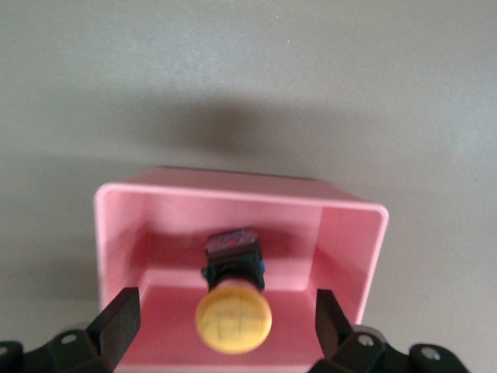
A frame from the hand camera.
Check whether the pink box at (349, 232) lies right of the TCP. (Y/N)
Y.

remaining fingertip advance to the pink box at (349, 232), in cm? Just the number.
2.8

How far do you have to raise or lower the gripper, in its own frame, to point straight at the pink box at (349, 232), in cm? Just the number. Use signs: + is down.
-2.8

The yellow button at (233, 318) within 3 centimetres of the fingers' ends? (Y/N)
Y.

